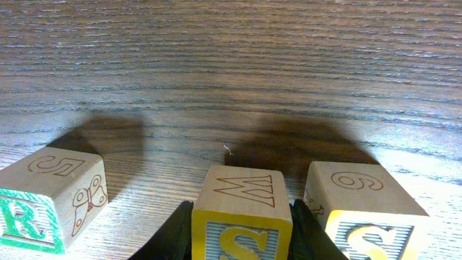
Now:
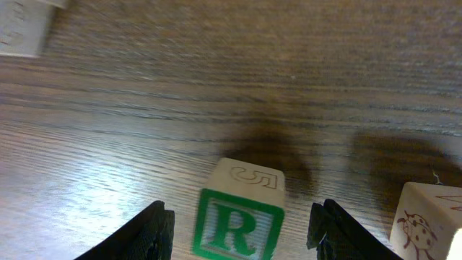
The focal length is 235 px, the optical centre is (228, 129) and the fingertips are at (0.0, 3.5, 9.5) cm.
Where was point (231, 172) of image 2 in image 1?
[31, 163]
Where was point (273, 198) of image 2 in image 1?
[51, 186]
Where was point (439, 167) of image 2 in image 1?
[228, 140]
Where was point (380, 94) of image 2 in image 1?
[159, 75]
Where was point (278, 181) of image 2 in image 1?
[79, 167]
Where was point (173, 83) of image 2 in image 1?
out of view
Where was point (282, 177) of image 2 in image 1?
[96, 161]
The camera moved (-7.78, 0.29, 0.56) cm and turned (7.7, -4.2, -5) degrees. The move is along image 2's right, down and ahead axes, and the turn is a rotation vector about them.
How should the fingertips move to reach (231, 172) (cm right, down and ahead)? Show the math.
In image 1: (31, 163)
Lens distortion: small
Without the rotation = (31, 163) rotated by (-7.7, 4.2, 5) degrees = (51, 177)
Parallax in x = 51 − 231 = -180 px
Pixels from centre = 51 − 228 = -177 px
Depth = (focal length × move right − pixels from centre × move ahead) / parallax = (235 × (-7.78) − (-177) × 0.56) / (-180) = (-1828.3 − (-99.12)) / (-180) = -1729.18 / (-180) = 9.6 cm
Right of the camera = (x − centre x) × depth / focal length = (231 − 228) × 9.6 / 235 = 0.1 cm
Down from the camera = (y − centre y) × depth / focal length = (172 − 129) × 9.6 / 235 = 1.8 cm
Offset = (right, down, depth) − fingertips = (0.1, 1.8, 9.6) − (0.0, 3.5, 9.5) = (0.1, -1.7, 0.1) cm
Would closing now pinch that exact spot? maybe
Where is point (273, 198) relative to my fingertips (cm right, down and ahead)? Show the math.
In image 1: (51, 186)
Lens distortion: small
Without the rotation = (51, 186) rotated by (-7.7, 4.2, 5) degrees = (65, 202)
Parallax in x = 65 − 273 = -208 px
Pixels from centre = 65 − 228 = -163 px
Depth = (focal length × move right − pixels from centre × move ahead) / parallax = (235 × (-7.78) − (-163) × 0.56) / (-208) = (-1828.3 − (-91.28)) / (-208) = -1737.02 / (-208) = 8.4 cm
Right of the camera = (x − centre x) × depth / focal length = (273 − 228) × 8.4 / 235 = 1.6 cm
Down from the camera = (y − centre y) × depth / focal length = (198 − 129) × 8.4 / 235 = 2.5 cm
Offset = (right, down, depth) − fingertips = (1.6, 2.5, 8.4) − (0.0, 3.5, 9.5) = (1.6, -1.0, -1.1) cm
Would closing now pinch that exact spot? maybe
